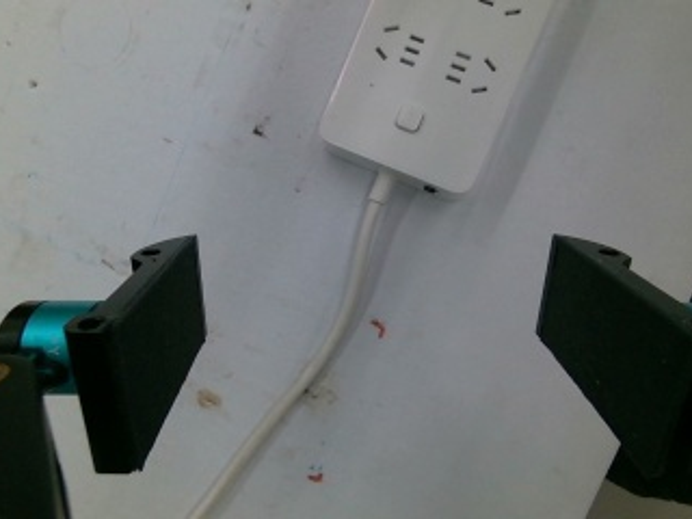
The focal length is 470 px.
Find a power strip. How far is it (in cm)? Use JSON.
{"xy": [440, 52], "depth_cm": 24.0}
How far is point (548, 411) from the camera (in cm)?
26.1
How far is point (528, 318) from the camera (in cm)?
26.2
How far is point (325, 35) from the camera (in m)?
0.28
